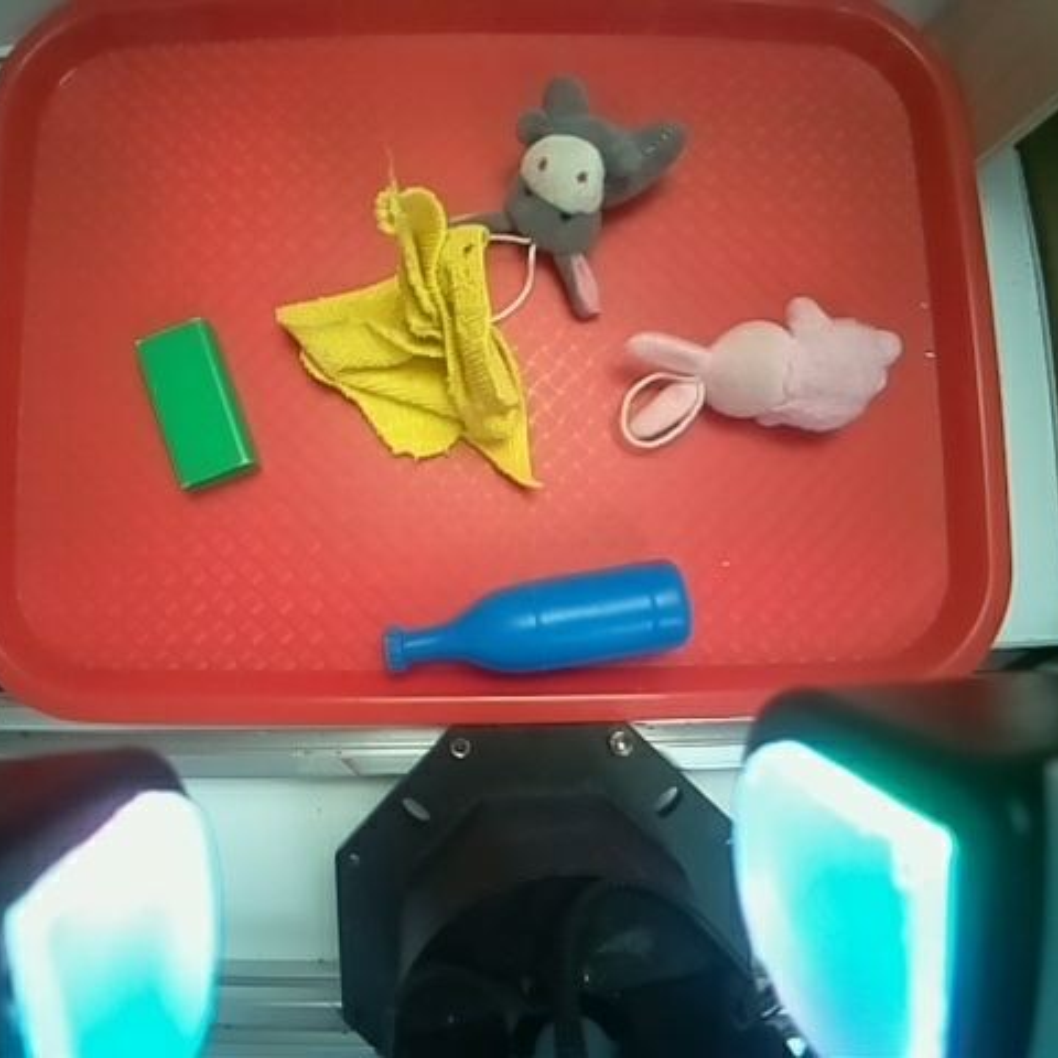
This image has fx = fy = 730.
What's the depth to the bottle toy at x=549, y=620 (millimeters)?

approx. 249 mm

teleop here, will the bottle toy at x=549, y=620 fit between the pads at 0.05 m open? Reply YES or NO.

YES

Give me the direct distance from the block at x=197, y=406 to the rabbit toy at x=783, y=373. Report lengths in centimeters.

approx. 21.2 cm

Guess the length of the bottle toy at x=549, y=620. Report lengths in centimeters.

approx. 10.8 cm

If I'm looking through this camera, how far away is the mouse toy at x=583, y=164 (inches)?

approx. 9.9 in

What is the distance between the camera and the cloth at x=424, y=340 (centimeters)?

approx. 26.0 cm

